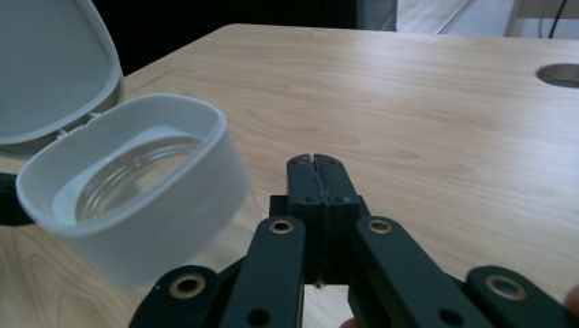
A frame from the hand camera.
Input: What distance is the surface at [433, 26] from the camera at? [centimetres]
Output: 192.5
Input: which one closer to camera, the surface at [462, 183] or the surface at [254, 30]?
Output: surface at [462, 183]
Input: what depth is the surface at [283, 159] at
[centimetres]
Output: 25.4
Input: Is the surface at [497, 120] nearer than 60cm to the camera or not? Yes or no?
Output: Yes.
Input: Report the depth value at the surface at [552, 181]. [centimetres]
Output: 19.0
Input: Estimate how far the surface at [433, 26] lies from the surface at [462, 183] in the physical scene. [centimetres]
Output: 211.7
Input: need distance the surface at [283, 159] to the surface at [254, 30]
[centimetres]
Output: 38.0
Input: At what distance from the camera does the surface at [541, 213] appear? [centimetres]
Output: 17.4
